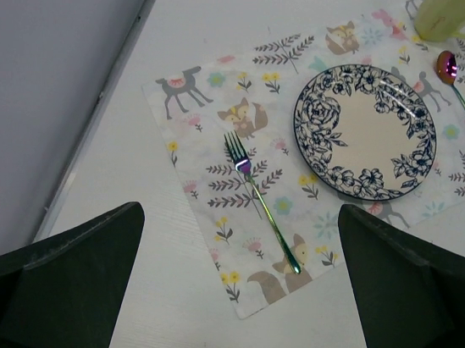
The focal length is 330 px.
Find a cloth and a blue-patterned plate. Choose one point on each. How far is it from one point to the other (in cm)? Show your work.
Cloth: pixel (244, 93), depth ≈ 49.6 cm
Blue-patterned plate: pixel (364, 129), depth ≈ 49.4 cm
Difference in the image plane ≈ 18.8 cm
Depth difference = 49.6 - 49.4 = 0.2 cm
Straight-line distance = √(difference in the image plane² + depth difference²) = √(18.8² + 0.2²) = 18.8 cm
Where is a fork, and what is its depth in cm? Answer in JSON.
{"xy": [236, 151], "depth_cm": 46.3}
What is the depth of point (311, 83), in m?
0.490
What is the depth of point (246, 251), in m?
0.427
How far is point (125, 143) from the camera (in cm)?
45.6
